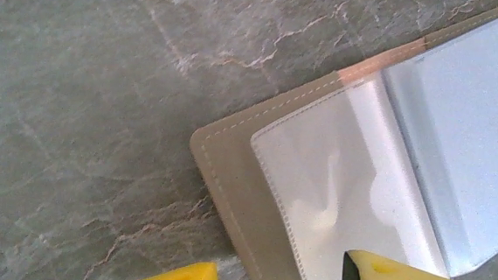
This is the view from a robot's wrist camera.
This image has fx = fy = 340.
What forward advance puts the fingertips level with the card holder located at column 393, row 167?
2.1 in
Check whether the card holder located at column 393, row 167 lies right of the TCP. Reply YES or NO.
YES
